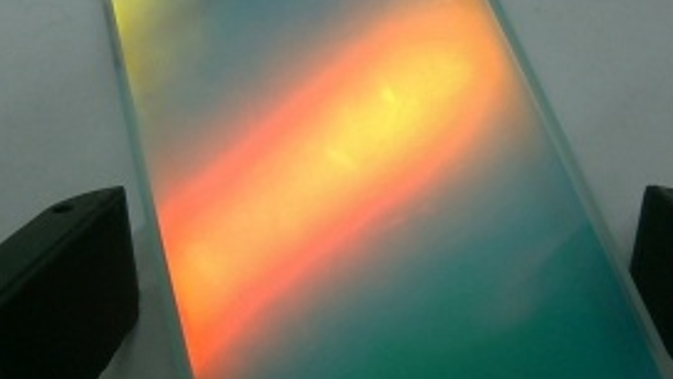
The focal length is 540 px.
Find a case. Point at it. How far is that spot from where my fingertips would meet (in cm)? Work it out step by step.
Where the fingertips would meet: pixel (384, 206), depth ≈ 11.4 cm
Case: pixel (372, 199), depth ≈ 9.9 cm
Forward = object depth - fingertip depth = 9.9 - 11.4 = -1.5 cm
Right of the fingertips ≈ -0.3 cm
Down from the fingertips ≈ -0.2 cm
Distance = √(forward² + right² + down²) = √((-1.5)² + (-0.3)² + (-0.2)²) = 1.5 cm
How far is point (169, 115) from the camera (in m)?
0.11
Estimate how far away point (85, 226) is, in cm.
7.1
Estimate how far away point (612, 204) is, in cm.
10.5
